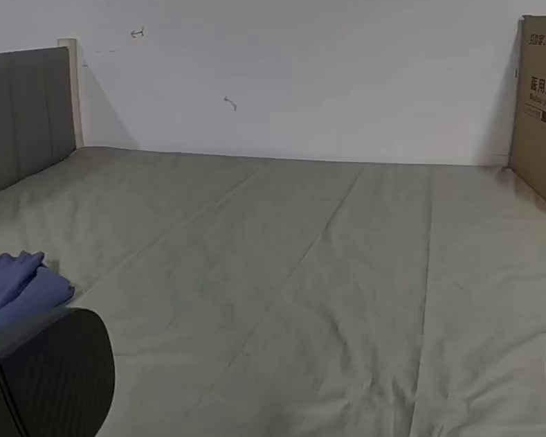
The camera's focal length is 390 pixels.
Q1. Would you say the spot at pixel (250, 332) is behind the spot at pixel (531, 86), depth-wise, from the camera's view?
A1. No.

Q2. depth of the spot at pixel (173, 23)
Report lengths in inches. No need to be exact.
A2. 44 inches.

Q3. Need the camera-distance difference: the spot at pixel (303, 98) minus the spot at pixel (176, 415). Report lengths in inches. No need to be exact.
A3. 29 inches.

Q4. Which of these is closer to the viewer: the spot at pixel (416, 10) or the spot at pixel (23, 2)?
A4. The spot at pixel (416, 10).

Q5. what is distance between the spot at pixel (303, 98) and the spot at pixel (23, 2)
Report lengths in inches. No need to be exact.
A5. 46 inches.

